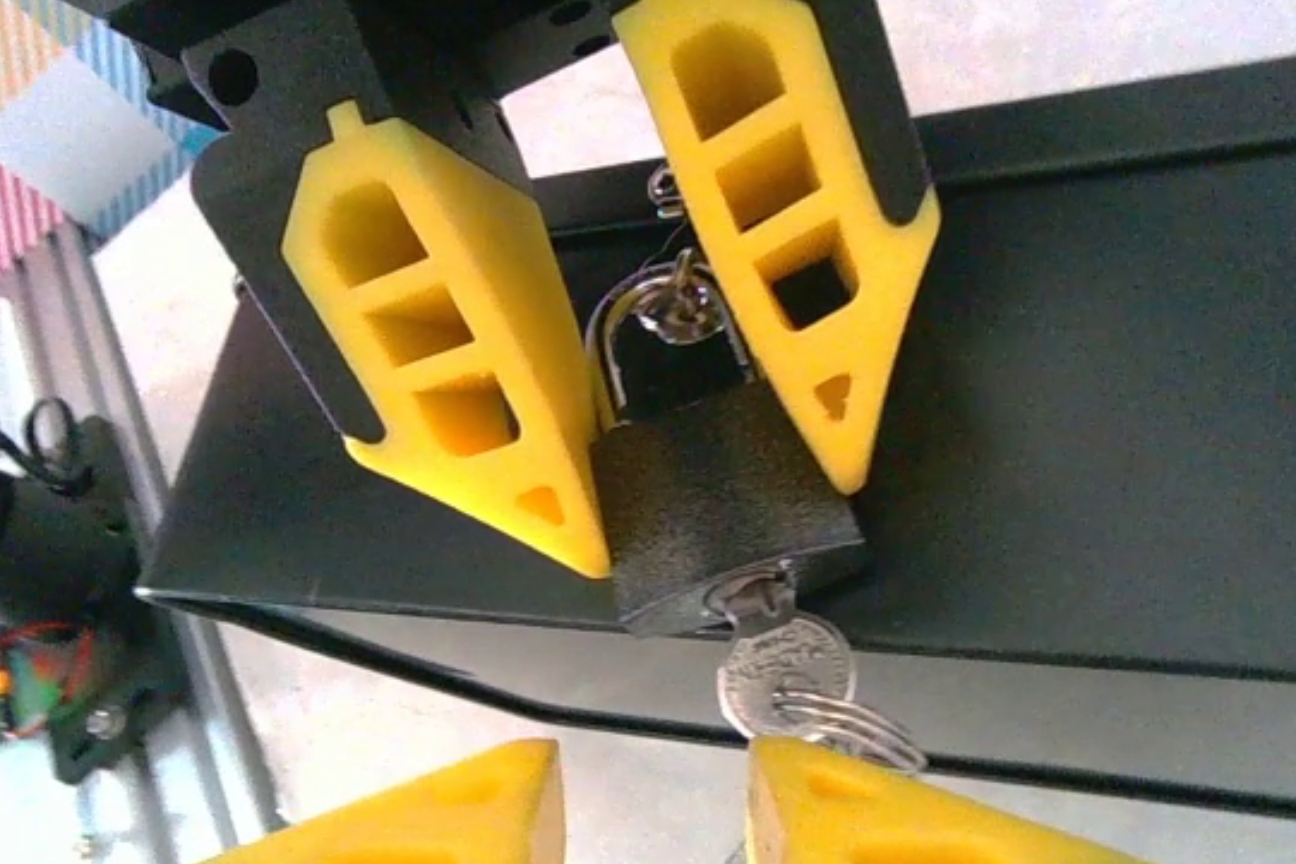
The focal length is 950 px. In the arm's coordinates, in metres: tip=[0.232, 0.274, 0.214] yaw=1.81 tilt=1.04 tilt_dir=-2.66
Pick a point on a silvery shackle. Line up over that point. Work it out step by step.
Silvery shackle: pixel (651, 337)
Going straight down, the gripper lands at: (742, 827)
Gap right in the picture ≈ -0.007 m
Gap up in the picture ≈ 0.070 m
Picture right, in the arm's axes = (cos(yaw), sin(yaw)) = (cos(1.81), sin(1.81)) = (-0.237, 0.972)
Picture up, in the arm's axes = (-sin(yaw), cos(yaw)) = (-0.972, -0.237)
Move = gap right * picture right + gap up * picture up = -0.007 * (-0.237, 0.972) + 0.070 * (-0.972, -0.237) = (-0.066, -0.023) m
Target = tip + move = (0.232, 0.274) + (-0.066, -0.023) = (0.166, 0.251) m
Distance to move = sqrt((-0.066)^2 + (-0.023)^2) = 0.070 m
Already lined up (within 0.02 m)? 0.070 >= 0.02, so no
